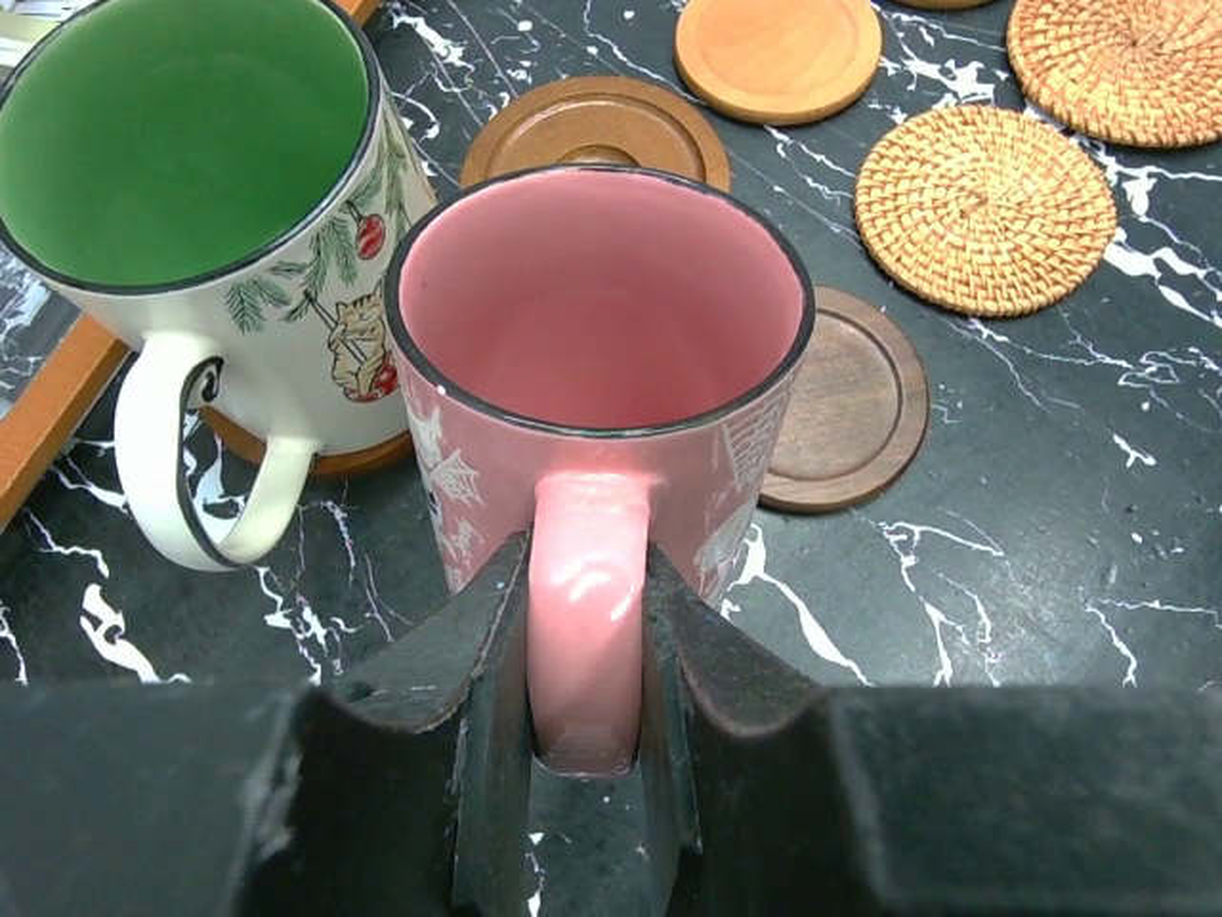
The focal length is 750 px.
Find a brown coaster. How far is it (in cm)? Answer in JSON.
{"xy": [325, 453], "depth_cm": 26.2}
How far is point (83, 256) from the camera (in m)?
0.203
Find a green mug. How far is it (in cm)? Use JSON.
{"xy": [182, 132], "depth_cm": 23.2}
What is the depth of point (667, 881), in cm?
8.3
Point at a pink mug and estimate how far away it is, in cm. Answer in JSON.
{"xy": [602, 306], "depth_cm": 19.0}
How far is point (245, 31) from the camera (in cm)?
21.2
